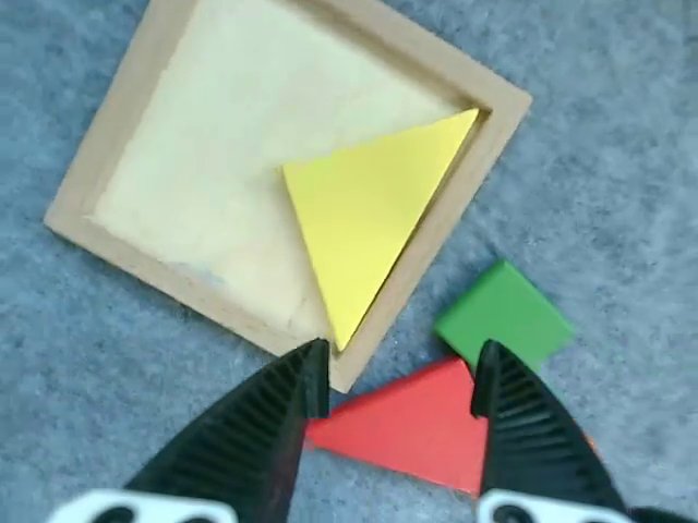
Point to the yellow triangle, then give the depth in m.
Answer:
[371, 234], 0.167 m

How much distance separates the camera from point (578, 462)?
8.3 cm

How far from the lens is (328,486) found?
19.3 centimetres

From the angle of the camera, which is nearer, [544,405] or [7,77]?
[544,405]

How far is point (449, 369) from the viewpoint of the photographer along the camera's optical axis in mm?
176

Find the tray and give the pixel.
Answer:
[109, 163]

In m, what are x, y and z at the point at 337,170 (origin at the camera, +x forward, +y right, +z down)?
(0.165, -0.008, -0.031)

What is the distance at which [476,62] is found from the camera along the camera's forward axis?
162 mm

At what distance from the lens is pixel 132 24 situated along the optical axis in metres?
0.167

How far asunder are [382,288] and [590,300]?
0.077 metres

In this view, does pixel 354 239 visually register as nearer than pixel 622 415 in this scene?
Yes

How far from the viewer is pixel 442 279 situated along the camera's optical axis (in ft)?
0.592

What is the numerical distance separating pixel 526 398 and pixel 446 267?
8.5 centimetres

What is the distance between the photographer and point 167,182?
172 millimetres

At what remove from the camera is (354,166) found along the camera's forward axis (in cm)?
16.5

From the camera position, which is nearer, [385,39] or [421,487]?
[385,39]

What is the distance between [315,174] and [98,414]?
123mm

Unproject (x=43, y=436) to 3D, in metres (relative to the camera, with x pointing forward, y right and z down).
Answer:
(0.188, -0.122, 0.067)

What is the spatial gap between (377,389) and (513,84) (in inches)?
4.68
